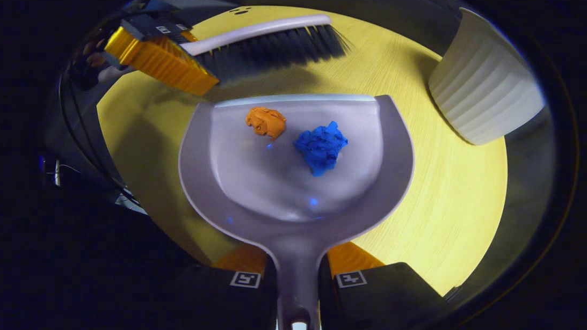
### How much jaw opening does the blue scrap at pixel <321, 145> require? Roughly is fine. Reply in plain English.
4cm or so.

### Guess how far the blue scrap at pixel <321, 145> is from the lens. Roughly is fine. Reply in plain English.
Maybe 15cm.

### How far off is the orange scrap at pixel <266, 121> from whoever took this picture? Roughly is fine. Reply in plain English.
It's about 16cm away.

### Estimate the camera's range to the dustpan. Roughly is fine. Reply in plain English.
It's about 15cm away.

